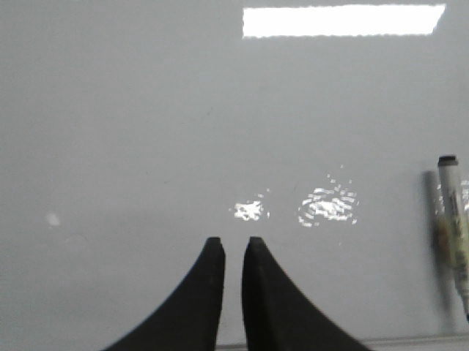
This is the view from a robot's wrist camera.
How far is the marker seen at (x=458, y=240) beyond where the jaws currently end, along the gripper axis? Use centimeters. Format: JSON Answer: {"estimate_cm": 15.3}
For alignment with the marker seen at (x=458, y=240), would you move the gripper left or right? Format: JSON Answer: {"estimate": "right"}
